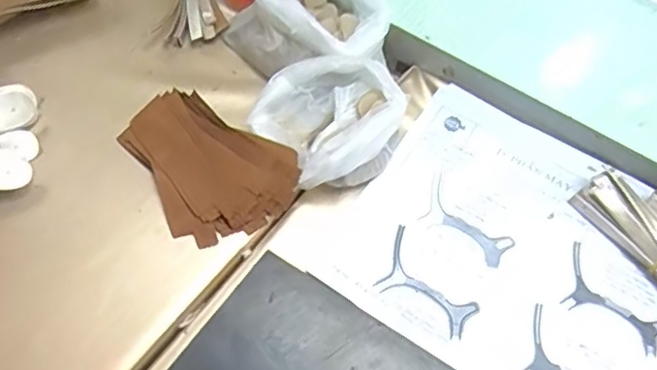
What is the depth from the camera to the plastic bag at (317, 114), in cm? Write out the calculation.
Opposite edges: (246, 120), (402, 120)
Physical size across the line of sight ≈ 12.4 cm
Apparent size = 402 - 246 = 156 px
Focal length ≈ 590 px
Depth = focal length · physical size / apparent size = 590 · 12.4 / 156 = 46.9 cm
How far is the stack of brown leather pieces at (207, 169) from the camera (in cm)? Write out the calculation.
Opposite edges: (173, 89), (255, 232)
Physical size across the line of sight ≈ 12.6 cm
Apparent size = √((255 - 173)² + (232 - 89)²) = 165 px
Depth = focal length · physical size / apparent size = 590 · 12.6 / 165 = 45.1 cm
